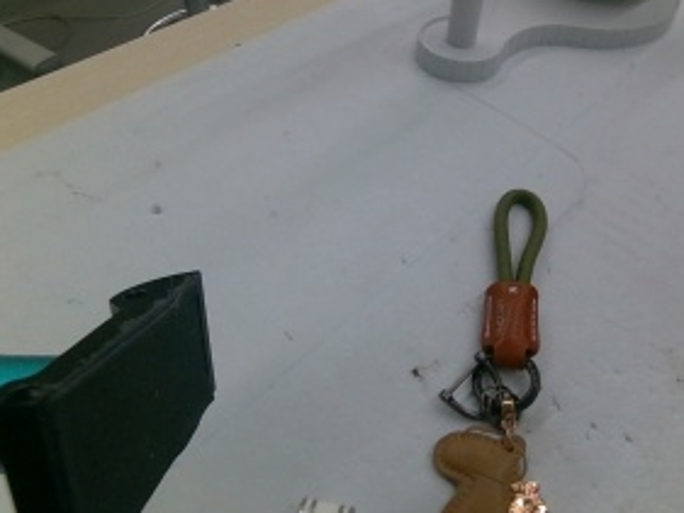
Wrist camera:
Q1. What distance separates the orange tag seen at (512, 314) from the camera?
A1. It's 219 millimeters away.

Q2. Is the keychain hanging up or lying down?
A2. The keychain is lying down on the pale surface.

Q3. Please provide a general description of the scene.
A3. A keychain with a cord loop, a leather piece, dark metal fittings and charms rests on a pale, marked surface. A dark gripper part enters from the lower left, and a grey curved base with a post stands at the top right.

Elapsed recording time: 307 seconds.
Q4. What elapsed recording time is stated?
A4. The stated elapsed recording time is 307 seconds.

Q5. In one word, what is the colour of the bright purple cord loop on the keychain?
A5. Green

